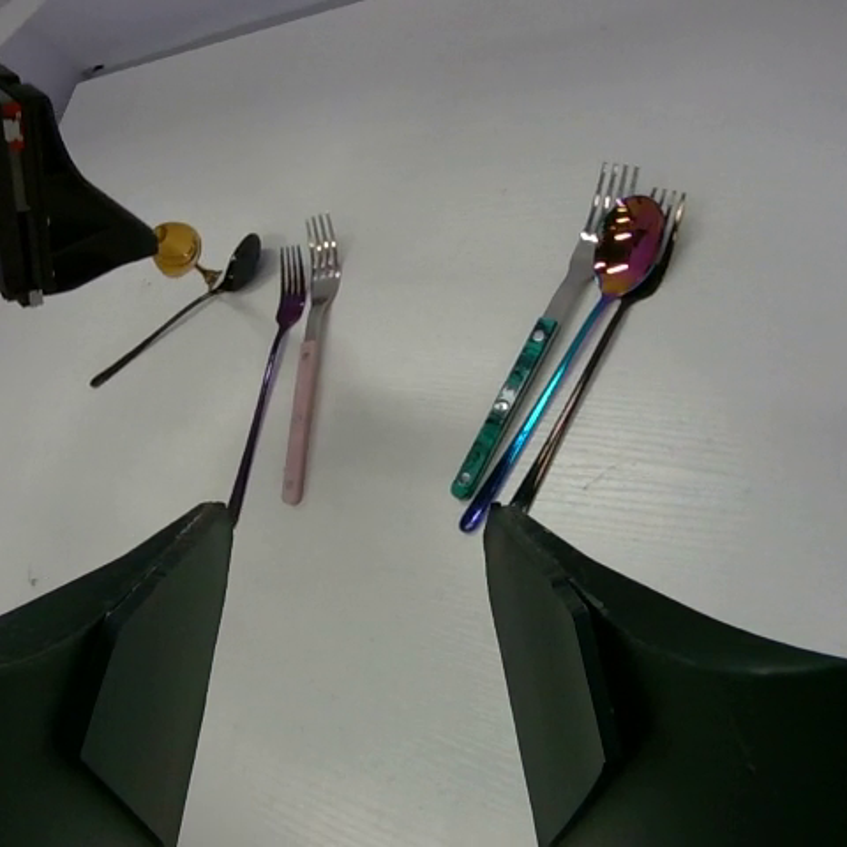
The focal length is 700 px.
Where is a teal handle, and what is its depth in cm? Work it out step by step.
Pixel: (539, 343)
Edge pixels: (457, 498), (551, 320)
Size in pixels = √((551 - 457)² + (498 - 320)²) = 201 px
True size ≈ 11.4 cm
Depth = focal length · true size / size in pixels = 700 · 11.4 / 201 = 39.7 cm
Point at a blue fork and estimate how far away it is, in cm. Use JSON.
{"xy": [292, 307], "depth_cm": 51.5}
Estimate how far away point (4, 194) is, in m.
0.304
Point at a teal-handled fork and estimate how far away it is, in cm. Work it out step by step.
Pixel: (616, 184)
Edge pixels: (466, 498), (624, 165)
Size in pixels = √((624 - 466)² + (498 - 165)²) = 369 px
True size ≈ 22.3 cm
Depth = focal length · true size / size in pixels = 700 · 22.3 / 369 = 42.3 cm
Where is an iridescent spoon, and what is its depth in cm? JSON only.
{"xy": [629, 247], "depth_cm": 37.2}
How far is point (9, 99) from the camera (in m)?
0.291
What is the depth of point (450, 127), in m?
0.501
